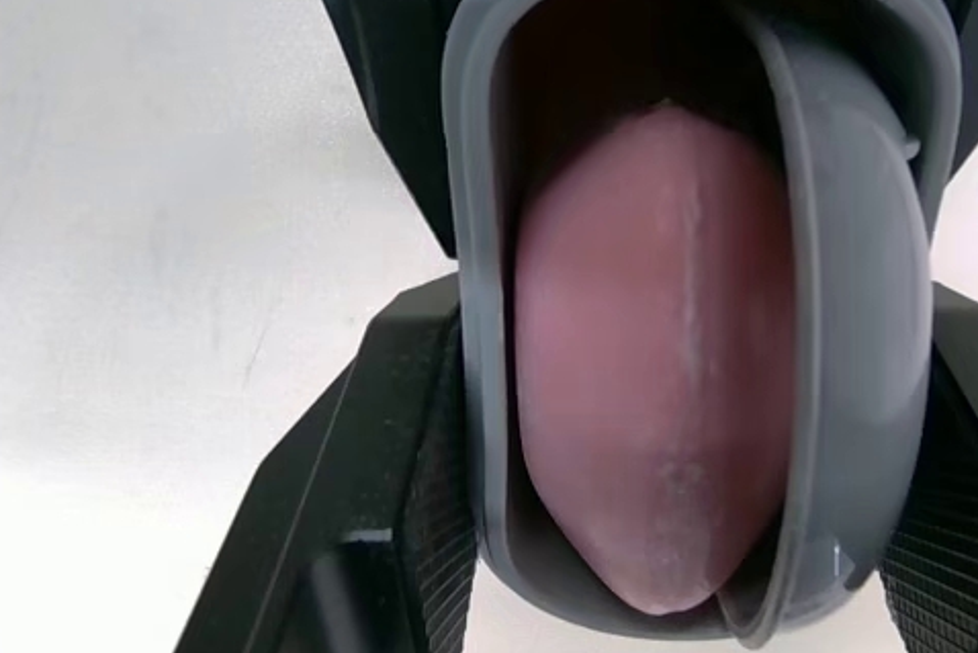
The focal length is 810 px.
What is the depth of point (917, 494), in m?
0.07
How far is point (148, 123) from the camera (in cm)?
15.1
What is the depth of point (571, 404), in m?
0.06
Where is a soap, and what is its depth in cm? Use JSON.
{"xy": [672, 377], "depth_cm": 5.8}
